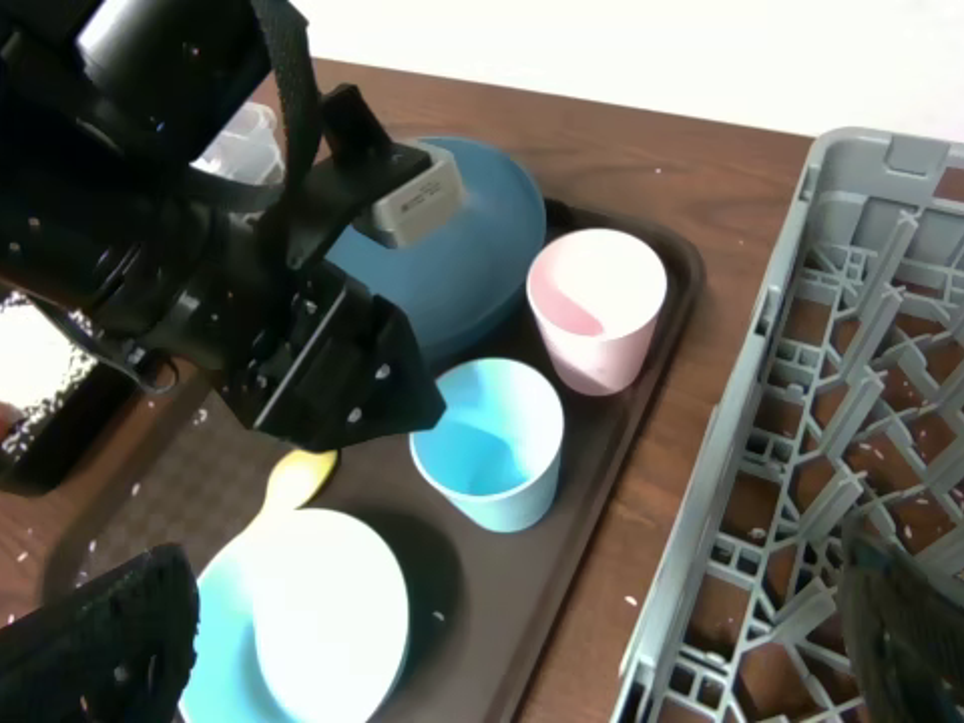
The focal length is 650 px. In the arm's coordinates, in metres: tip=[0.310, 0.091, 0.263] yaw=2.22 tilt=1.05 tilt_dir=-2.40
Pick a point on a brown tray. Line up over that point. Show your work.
Brown tray: pixel (491, 579)
Going straight down, the gripper lands: below the picture
Offset right in the picture ≈ -0.050 m
Offset up in the picture ≈ 0.080 m
Picture right, in the arm's axes = (cos(yaw), sin(yaw)) = (cos(2.22), sin(2.22)) = (-0.605, 0.797)
Picture up, in the arm's axes = (-sin(yaw), cos(yaw)) = (-0.797, -0.605)
Move = offset right * picture right + offset up * picture up = -0.050 * (-0.605, 0.797) + 0.080 * (-0.797, -0.605) = (-0.034, -0.088) m
Goal = tip + move = (0.310, 0.091) + (-0.034, -0.088) = (0.276, 0.003) m
Length of the move = sqrt((-0.034)^2 + (-0.088)^2) = 0.094 m
Lined up already (within 0.02 m)? 0.094 >= 0.02, so no
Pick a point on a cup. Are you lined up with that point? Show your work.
Cup: pixel (597, 274)
Going straight down, the gripper lands: below the picture
Offset right in the picture ≈ 0.023 m
Offset up in the picture ≈ 0.236 m
Picture right, in the arm's axes = (cos(yaw), sin(yaw)) = (cos(2.22), sin(2.22)) = (-0.605, 0.797)
Picture up, in the arm's axes = (-sin(yaw), cos(yaw)) = (-0.797, -0.605)
Move = offset right * picture right + offset up * picture up = 0.023 * (-0.605, 0.797) + 0.236 * (-0.797, -0.605) = (-0.202, -0.124) m
Goal = tip + move = (0.310, 0.091) + (-0.202, -0.124) = (0.108, -0.033) m
Length of the move = sqrt((-0.202)^2 + (-0.124)^2) = 0.237 m
Lined up (within 0.02 m)? 0.237 >= 0.02, so no
